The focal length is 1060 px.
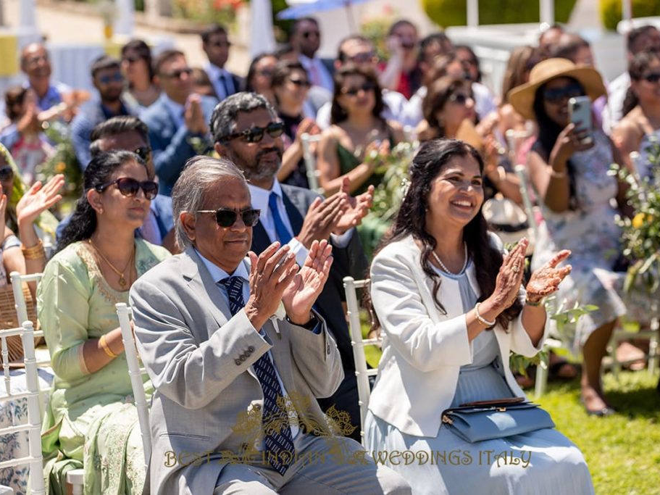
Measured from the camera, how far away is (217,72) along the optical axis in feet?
34.0

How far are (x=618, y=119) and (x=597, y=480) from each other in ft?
12.5

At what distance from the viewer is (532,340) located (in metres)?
4.23

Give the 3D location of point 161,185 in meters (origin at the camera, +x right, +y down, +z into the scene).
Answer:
(-1.19, -0.44, 7.52)

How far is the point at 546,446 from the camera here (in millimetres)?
3988

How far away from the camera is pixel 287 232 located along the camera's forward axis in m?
4.90

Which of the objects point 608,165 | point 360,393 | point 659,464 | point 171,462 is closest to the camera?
point 171,462

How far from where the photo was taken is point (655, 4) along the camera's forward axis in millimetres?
15446

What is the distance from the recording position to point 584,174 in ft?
21.2

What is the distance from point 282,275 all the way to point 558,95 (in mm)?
3774

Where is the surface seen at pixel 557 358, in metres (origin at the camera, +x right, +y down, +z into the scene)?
(1.57, 0.77, 7.29)

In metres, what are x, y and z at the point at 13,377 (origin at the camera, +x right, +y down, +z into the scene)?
(-1.38, 0.57, 4.63)

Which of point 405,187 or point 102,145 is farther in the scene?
point 102,145

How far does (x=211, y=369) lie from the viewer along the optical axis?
3.37 metres

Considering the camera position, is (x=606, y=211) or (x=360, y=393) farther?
(x=606, y=211)

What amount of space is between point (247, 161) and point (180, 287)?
4.80ft

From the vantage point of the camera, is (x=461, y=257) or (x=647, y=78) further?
(x=647, y=78)

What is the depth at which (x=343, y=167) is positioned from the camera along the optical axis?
718 centimetres

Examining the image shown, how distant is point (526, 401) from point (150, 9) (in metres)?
26.9

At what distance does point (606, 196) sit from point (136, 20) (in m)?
22.6

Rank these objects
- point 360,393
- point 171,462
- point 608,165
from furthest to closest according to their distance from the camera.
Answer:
point 608,165
point 360,393
point 171,462

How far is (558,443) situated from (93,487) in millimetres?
1805

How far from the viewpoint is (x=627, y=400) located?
6.62 meters
